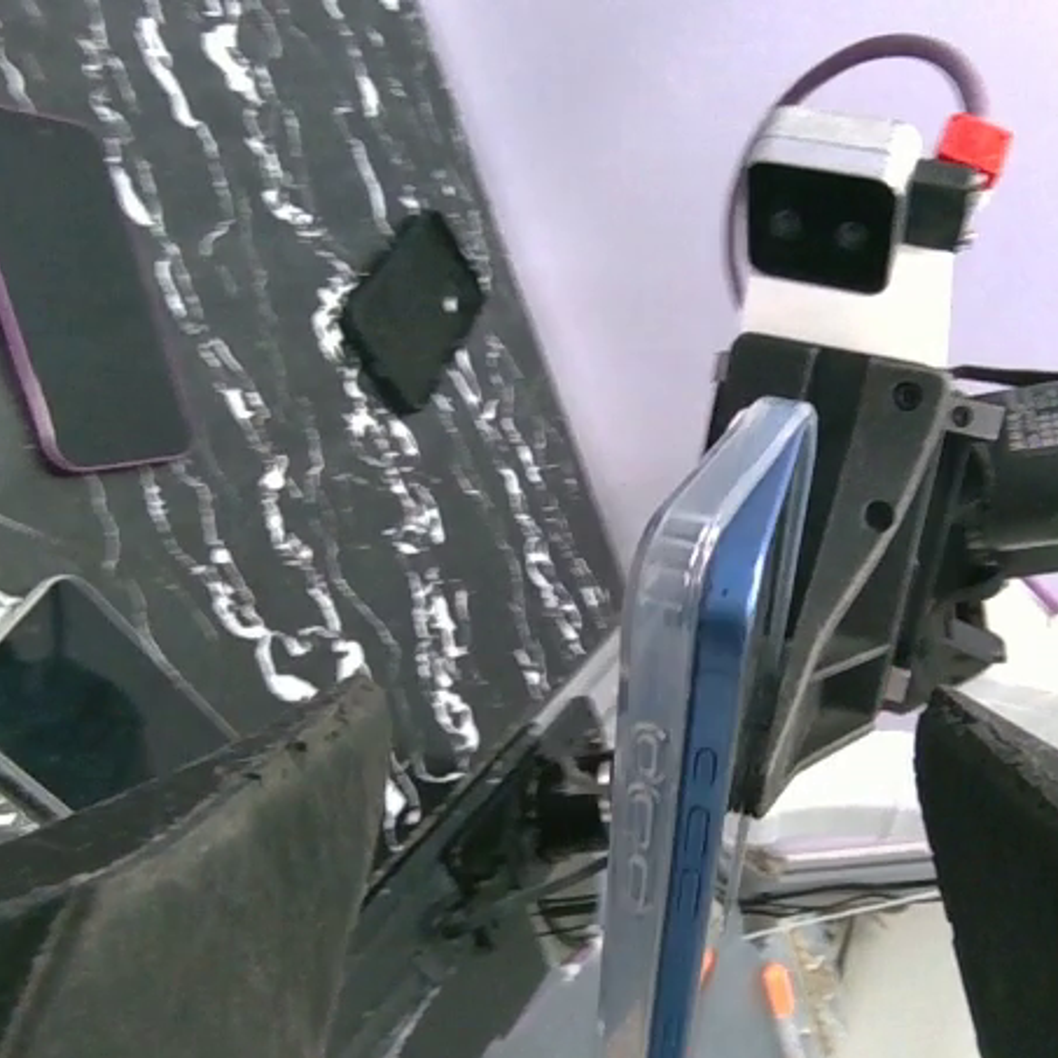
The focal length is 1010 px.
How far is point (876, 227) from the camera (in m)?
0.26
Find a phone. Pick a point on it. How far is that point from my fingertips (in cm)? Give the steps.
Where the fingertips would meet: at (647, 691), depth: about 14.9 cm
Phone: at (24, 162), depth: about 40.0 cm
Ahead = object depth - fingertip depth = 40.0 - 14.9 = 25.1 cm
Right of the fingertips: about -25.4 cm
Down from the fingertips: about -18.1 cm
Total distance = sqrt(ahead^2 + right^2 + down^2) = sqrt(25.1^2 + (-25.4)^2 + (-18.1)^2) = 40.0 cm
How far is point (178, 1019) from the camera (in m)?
0.08
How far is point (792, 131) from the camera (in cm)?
25.8
